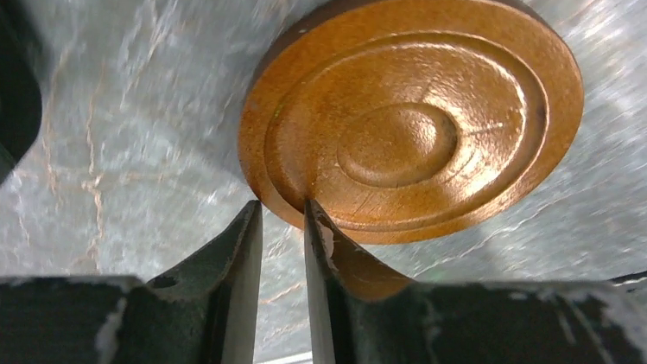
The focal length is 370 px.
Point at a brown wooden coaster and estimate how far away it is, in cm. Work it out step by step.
Pixel: (410, 116)
Edges: (239, 134), (581, 85)
Size in pixels = sqrt((581 - 239)^2 + (134 - 85)^2) = 345 px
Physical size: about 10.3 cm
Distance = focal length * physical size / size in pixels = 370 * 10.3 / 345 = 11.0 cm
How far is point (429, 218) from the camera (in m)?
0.152
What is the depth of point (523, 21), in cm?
9.4
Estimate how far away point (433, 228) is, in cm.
15.6
